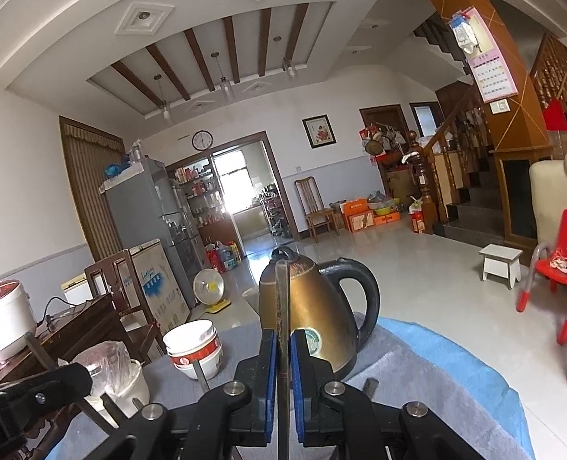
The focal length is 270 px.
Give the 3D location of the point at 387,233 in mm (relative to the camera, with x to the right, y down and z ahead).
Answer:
(1393, 23, 3392)

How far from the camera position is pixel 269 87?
4.067 m

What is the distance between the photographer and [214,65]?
2.894 m

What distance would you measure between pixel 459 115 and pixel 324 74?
2433 millimetres

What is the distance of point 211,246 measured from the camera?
4182mm

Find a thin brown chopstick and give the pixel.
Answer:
[284, 289]

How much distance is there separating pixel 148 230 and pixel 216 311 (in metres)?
1.174

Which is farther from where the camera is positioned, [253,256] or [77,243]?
[253,256]

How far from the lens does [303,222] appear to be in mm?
4668

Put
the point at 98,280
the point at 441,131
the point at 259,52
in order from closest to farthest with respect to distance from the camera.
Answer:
the point at 98,280, the point at 441,131, the point at 259,52

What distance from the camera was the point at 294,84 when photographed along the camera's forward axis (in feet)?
13.896

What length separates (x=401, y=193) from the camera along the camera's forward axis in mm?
4321

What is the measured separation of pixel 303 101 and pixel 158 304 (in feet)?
13.365

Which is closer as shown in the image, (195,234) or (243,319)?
(243,319)

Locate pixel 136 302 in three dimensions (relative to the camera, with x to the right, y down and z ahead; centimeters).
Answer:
(-92.6, 43.3, 145.0)

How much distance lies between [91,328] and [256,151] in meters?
4.330

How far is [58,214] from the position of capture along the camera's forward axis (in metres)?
1.711

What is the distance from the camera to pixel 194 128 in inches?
168.73
